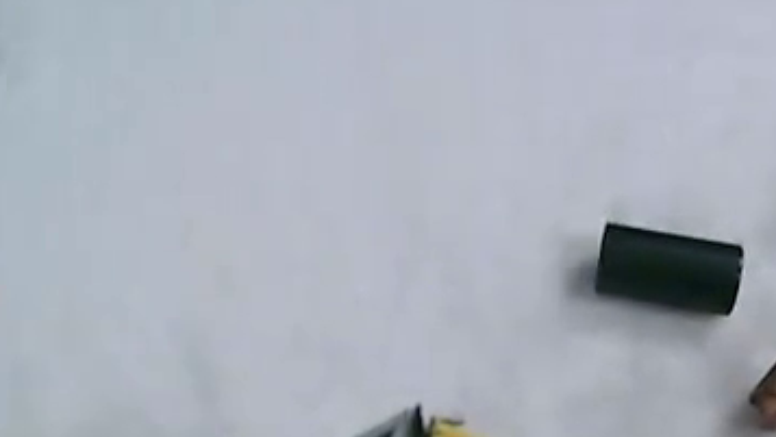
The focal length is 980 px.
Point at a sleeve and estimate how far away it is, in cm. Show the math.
Location: (666, 266)
Opposite edges: (599, 258), (739, 282)
Span in pixels = sqrt((739 - 599)^2 + (282 - 258)^2) = 142 px
True span ≈ 3.1 cm
Depth = focal length * true span / span in pixels = 980 * 3.1 / 142 = 21.4 cm
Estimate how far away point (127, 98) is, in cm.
24.9
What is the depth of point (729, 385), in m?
0.219
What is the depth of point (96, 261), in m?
0.229
